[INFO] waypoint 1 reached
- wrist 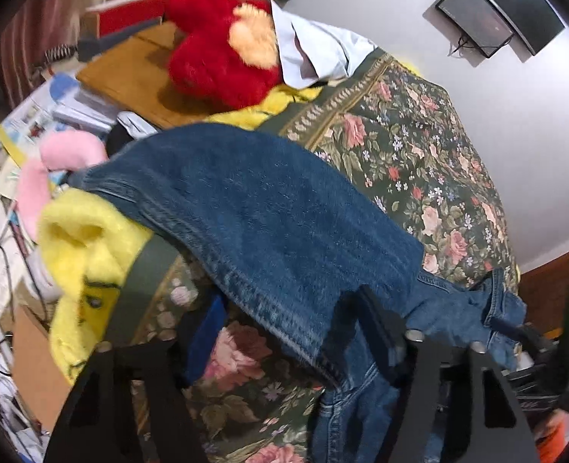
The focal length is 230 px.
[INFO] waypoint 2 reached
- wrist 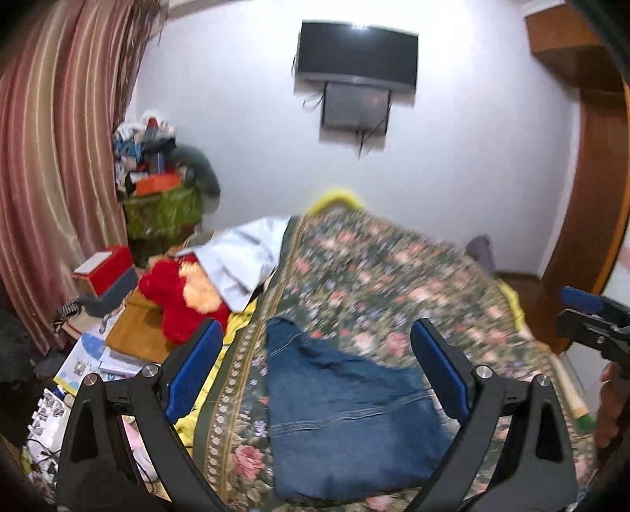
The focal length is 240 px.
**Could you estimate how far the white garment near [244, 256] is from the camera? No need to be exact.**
Approx. 71 cm.

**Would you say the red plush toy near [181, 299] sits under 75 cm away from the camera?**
Yes.

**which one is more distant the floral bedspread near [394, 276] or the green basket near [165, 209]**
The green basket.

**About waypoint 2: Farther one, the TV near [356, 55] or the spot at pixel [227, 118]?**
The spot at pixel [227, 118].

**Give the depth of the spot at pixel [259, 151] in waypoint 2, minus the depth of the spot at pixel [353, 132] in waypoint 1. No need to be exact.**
123 cm.

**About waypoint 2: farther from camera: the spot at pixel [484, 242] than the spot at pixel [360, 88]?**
Yes.

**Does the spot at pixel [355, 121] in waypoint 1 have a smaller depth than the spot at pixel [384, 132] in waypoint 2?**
Yes.

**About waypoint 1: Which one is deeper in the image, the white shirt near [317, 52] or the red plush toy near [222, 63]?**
The white shirt.

